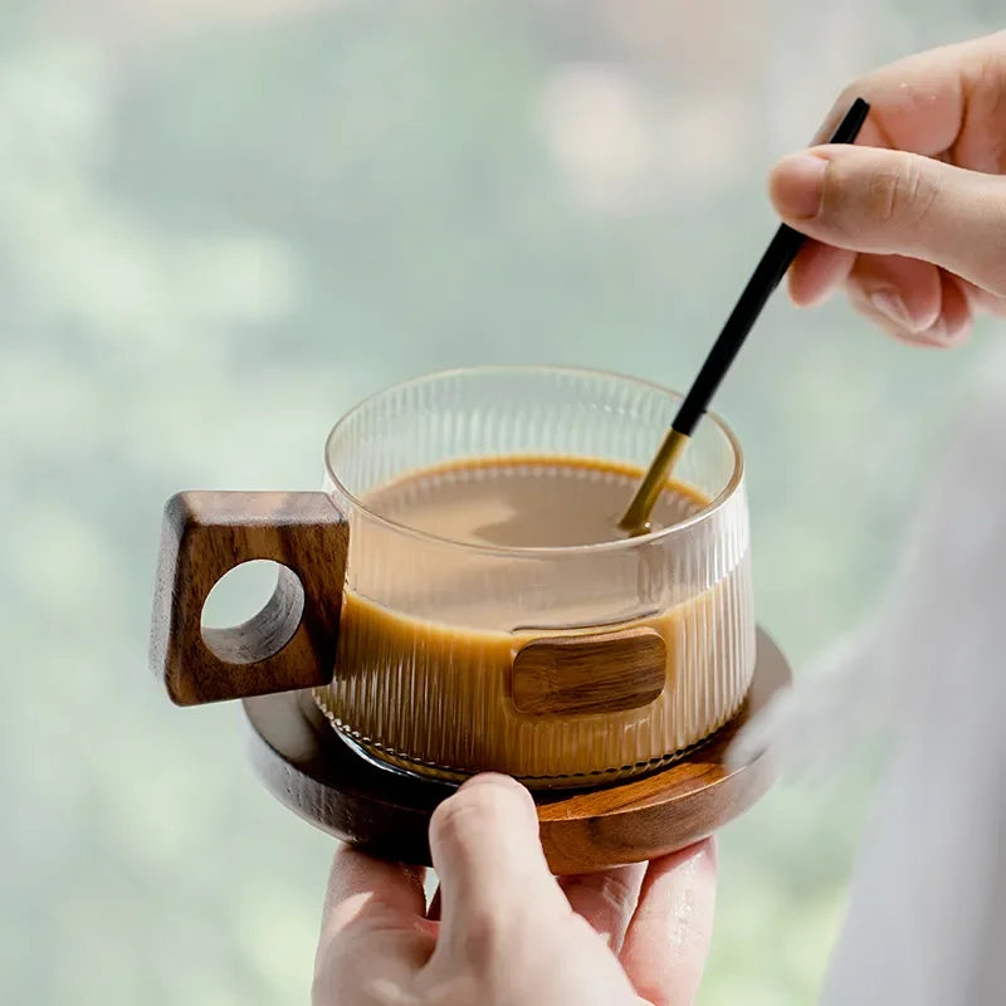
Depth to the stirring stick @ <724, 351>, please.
Approximately 513 mm.
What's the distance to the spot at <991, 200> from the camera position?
Approximately 473 mm.
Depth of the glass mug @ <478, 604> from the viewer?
Approximately 485 mm.
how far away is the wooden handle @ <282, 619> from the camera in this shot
Approximately 501 mm.
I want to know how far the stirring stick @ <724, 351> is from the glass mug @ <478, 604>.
Approximately 80 mm.
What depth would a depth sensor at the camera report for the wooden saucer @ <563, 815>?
Approximately 485 mm.
